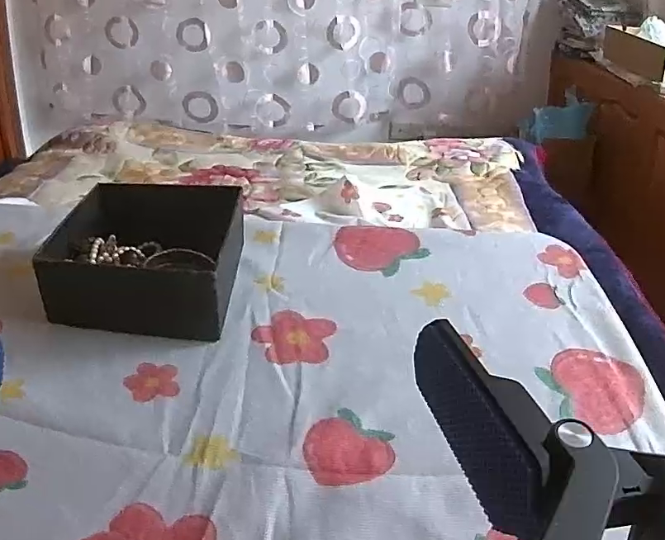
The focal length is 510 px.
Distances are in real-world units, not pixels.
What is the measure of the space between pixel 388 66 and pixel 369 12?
24.3 cm

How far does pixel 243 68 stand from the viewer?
2.016 meters

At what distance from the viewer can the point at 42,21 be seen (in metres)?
1.818

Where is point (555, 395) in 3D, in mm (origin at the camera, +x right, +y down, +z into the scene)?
(145, 83, 299)

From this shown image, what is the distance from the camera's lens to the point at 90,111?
2071 millimetres

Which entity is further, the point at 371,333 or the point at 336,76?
the point at 336,76

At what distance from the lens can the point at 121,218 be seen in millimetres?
404

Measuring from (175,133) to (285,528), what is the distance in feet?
4.657

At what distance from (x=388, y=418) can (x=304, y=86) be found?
1991 mm

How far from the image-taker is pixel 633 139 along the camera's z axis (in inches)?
59.37

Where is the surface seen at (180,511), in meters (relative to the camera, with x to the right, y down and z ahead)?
(-0.066, 0.120, 0.220)

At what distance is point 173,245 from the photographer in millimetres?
413

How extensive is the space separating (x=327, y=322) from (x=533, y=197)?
0.997 meters

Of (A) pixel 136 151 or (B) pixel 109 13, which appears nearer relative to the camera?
(A) pixel 136 151

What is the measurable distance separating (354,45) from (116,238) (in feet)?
6.052

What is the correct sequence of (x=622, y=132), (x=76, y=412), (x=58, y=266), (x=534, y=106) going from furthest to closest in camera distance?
(x=534, y=106) > (x=622, y=132) > (x=58, y=266) > (x=76, y=412)

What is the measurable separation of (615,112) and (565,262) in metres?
1.538

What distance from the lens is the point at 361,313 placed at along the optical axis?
0.367 m

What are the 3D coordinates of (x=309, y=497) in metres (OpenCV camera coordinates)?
(-0.006, 0.113, 0.236)

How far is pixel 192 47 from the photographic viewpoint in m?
1.953

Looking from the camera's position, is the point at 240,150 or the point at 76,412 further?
the point at 240,150

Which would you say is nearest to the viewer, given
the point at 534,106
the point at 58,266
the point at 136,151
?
the point at 58,266

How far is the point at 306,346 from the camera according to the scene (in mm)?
333
